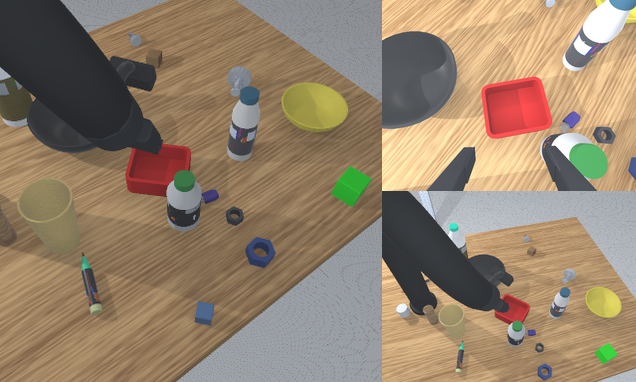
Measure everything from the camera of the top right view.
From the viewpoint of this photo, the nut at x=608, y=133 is 23.0 centimetres away.
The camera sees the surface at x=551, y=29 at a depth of 30.3 centimetres.
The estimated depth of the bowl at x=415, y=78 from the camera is 27.0 centimetres.
